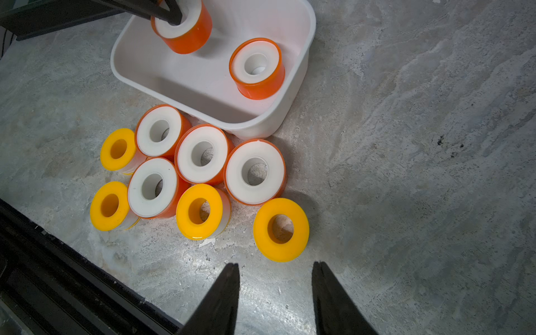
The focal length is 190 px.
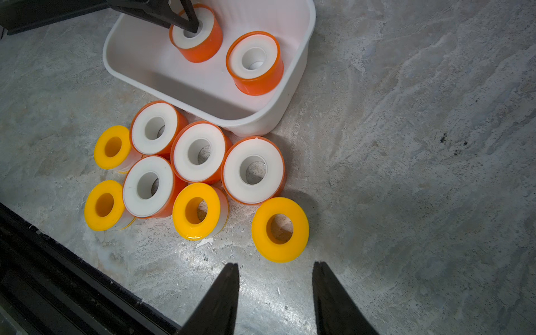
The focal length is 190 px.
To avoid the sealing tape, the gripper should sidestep right.
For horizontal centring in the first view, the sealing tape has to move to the right.
